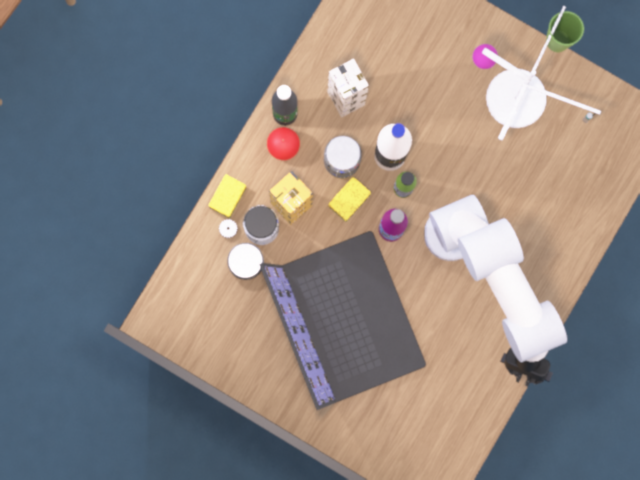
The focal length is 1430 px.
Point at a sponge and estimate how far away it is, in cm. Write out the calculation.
Location: (227, 196)
Opposite edges: (218, 212), (236, 180)
Apparent size = √((236 - 218)² + (212 - 180)²) = 37 px
Physical size ≈ 8.7 cm
Distance = focal length · physical size / apparent size = 1430 · 8.7 / 37 = 336.2 cm
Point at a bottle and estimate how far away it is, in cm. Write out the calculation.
Location: (392, 147)
Opposite edges: (377, 141), (407, 151)
Apparent size = √((407 - 377)² + (151 - 141)²) = 32 px
Physical size ≈ 7.2 cm
Distance = focal length · physical size / apparent size = 1430 · 7.2 / 32 = 321.8 cm
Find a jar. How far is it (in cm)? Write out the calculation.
Location: (261, 225)
Opposite edges: (261, 205), (261, 244)
Apparent size = 244 - 205 = 39 px
Physical size ≈ 9.1 cm
Distance = focal length · physical size / apparent size = 1430 · 9.1 / 39 = 333.7 cm
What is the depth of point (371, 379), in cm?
335.5
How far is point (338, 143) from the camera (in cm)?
333.1
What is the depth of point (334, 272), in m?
3.38
